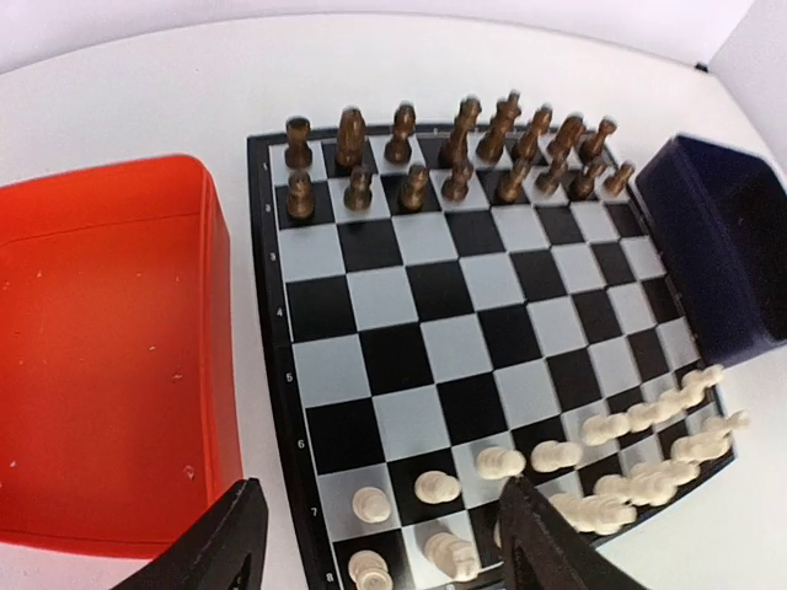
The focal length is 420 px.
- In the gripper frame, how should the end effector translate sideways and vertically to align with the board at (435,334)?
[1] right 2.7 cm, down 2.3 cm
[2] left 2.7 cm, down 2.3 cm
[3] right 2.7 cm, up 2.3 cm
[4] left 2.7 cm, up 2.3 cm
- [1] right 2.7 cm, down 2.3 cm
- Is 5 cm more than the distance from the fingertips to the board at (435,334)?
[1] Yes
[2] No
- [2] No
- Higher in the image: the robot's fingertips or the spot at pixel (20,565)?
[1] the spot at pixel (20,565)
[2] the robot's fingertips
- [2] the robot's fingertips
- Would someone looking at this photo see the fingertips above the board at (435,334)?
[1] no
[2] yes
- [1] no
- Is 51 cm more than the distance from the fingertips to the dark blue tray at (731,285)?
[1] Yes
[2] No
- [1] Yes
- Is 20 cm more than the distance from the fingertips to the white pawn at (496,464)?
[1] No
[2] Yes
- [2] Yes
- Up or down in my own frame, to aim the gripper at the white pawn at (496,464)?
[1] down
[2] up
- [1] down
